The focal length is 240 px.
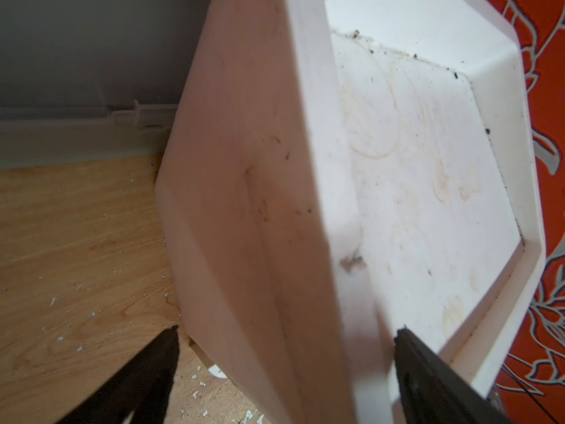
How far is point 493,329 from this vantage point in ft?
0.461

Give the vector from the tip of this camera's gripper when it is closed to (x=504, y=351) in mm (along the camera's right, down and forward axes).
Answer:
(127, 27, 41)

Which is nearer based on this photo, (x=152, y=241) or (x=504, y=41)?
(x=504, y=41)

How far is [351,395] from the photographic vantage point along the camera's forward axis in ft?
0.227

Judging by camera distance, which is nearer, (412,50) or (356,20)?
(356,20)

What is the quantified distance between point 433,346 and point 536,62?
61.5 cm

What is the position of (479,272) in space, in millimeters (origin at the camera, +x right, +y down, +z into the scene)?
(134, 38, 162)

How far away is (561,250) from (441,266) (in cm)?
58.0

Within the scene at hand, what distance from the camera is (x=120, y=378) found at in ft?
0.228

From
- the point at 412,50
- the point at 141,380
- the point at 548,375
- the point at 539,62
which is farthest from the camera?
the point at 548,375

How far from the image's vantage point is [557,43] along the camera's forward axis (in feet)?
1.374

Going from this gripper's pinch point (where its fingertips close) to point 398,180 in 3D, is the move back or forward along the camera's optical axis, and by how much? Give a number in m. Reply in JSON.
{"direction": "forward", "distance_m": 0.035}

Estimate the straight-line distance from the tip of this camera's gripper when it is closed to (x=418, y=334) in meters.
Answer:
0.075

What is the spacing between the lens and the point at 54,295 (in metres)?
0.222

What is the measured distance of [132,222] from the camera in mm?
265

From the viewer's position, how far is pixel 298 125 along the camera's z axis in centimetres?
6.7

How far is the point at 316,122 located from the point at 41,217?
28.9cm

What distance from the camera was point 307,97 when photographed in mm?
65

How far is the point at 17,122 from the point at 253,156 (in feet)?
0.567

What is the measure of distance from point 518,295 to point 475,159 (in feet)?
0.319

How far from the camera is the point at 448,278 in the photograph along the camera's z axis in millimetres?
142

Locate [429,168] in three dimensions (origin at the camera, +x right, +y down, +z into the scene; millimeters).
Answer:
(94, -27, 151)

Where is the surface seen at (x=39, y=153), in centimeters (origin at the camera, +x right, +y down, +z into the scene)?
(-20.8, -4.7, 20.1)

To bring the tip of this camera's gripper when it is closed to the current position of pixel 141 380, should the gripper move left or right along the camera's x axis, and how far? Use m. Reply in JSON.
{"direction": "left", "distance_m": 0.043}

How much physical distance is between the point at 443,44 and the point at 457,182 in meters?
0.088

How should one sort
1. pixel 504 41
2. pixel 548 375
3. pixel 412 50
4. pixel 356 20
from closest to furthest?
pixel 356 20
pixel 412 50
pixel 504 41
pixel 548 375

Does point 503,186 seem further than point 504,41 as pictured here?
Yes
